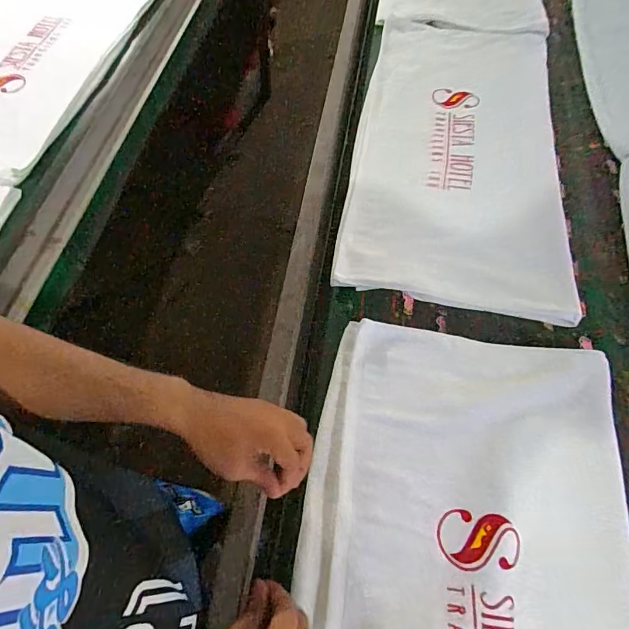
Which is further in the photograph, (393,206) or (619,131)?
(619,131)

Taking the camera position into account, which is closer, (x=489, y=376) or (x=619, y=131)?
(x=489, y=376)

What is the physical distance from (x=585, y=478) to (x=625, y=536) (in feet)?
0.211

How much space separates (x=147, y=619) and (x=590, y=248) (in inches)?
31.38

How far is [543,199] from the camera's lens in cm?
73.8

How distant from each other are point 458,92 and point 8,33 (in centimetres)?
107.8

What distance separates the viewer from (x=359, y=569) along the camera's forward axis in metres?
0.457

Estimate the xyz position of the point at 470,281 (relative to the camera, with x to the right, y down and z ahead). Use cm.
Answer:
(23.8, -5.0, 66.1)

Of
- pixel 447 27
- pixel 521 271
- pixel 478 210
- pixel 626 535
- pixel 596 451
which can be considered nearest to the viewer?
pixel 626 535

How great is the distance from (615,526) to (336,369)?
1.166 ft

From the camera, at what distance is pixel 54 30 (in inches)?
38.04

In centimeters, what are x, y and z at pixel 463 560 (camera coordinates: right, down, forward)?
(16.0, 26.4, 46.5)

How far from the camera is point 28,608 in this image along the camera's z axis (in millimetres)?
227

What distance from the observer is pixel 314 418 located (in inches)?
21.76

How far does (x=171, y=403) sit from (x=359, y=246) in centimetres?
38.3

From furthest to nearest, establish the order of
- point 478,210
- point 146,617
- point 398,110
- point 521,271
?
point 398,110
point 478,210
point 521,271
point 146,617

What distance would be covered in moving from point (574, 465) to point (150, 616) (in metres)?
0.470

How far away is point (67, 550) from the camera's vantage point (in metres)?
0.245

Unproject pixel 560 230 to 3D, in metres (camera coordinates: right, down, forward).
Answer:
(0.395, -0.136, 0.695)

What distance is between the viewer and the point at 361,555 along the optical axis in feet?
1.524

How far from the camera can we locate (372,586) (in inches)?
17.66

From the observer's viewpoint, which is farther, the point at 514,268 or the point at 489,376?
the point at 514,268

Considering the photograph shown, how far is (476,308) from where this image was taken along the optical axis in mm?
641
